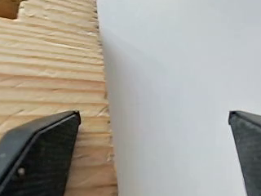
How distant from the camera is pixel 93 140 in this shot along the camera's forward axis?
103mm

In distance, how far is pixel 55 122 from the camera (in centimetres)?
8.5

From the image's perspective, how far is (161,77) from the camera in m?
0.15

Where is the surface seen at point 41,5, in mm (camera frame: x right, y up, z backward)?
(-42, 44, -127)

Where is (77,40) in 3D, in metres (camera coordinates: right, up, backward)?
(-0.025, 0.028, -0.125)

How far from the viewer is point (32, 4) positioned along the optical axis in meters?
0.12

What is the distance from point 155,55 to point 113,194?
0.09 meters

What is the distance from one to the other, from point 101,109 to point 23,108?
0.098 ft

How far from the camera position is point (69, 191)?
0.09m

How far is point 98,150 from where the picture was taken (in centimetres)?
10.1

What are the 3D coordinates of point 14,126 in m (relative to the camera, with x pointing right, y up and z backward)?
(-0.042, -0.010, -0.096)

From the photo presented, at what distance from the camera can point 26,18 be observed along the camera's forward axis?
0.395 feet

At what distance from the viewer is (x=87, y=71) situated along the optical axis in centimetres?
11.9

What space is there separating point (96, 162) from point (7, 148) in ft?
0.12

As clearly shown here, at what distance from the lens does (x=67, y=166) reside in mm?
91
